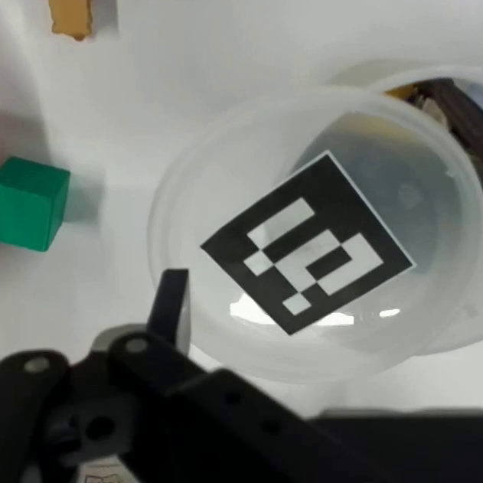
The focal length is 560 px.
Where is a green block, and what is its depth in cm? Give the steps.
Pixel: (30, 185)
Edges: (15, 245), (35, 162)
Size in pixels = sqrt((35 - 15)**2 + (245 - 162)**2) = 85 px
True size ~ 4.0 cm
Distance from the camera = focal length * true size / size in pixels = 560 * 4.0 / 85 = 26.4 cm
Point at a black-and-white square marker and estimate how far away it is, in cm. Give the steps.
Pixel: (309, 252)
Edges: (250, 296), (371, 206)
Size in pixels = sqrt((371 - 250)**2 + (296 - 206)**2) = 151 px
True size ~ 5.9 cm
Distance from the camera = focal length * true size / size in pixels = 560 * 5.9 / 151 = 21.9 cm
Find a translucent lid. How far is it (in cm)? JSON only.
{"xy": [319, 213], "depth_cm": 20.2}
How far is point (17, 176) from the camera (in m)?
0.254
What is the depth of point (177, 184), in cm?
20.0
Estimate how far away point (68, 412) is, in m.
0.106
